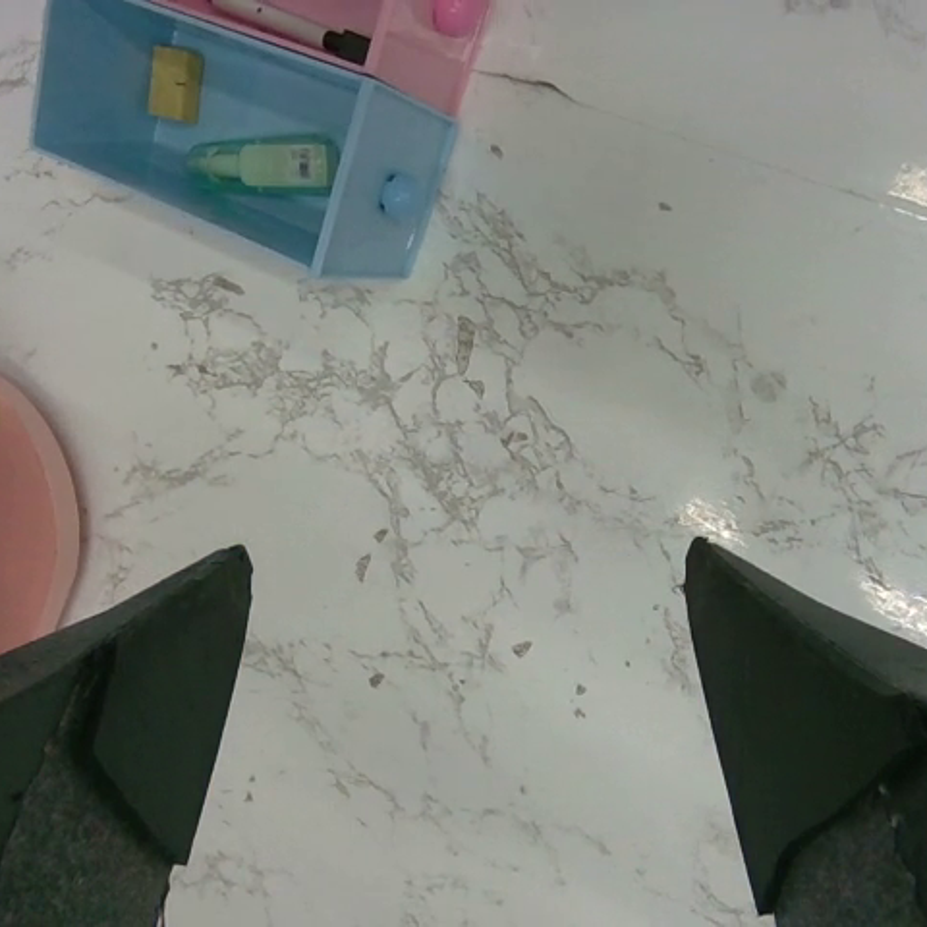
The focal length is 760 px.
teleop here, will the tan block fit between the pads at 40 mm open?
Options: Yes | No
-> Yes
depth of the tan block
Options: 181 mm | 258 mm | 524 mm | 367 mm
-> 367 mm
